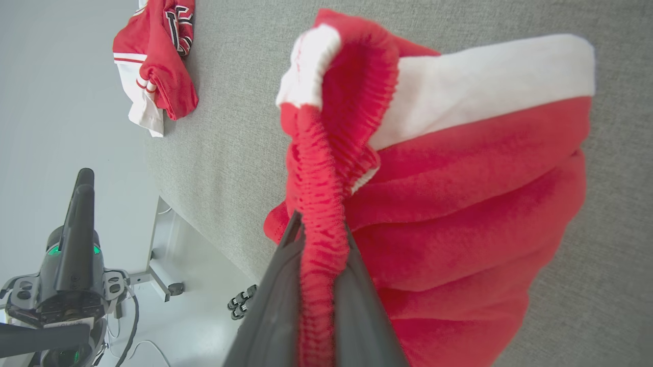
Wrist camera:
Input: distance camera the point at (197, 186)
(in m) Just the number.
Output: 0.310
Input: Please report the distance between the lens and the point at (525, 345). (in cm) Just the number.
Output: 11.8
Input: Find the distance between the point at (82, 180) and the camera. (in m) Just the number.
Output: 0.189
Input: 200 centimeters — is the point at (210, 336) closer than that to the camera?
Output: yes
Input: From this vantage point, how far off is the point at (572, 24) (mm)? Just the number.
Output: 104
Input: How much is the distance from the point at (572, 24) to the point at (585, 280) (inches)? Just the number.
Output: 4.5
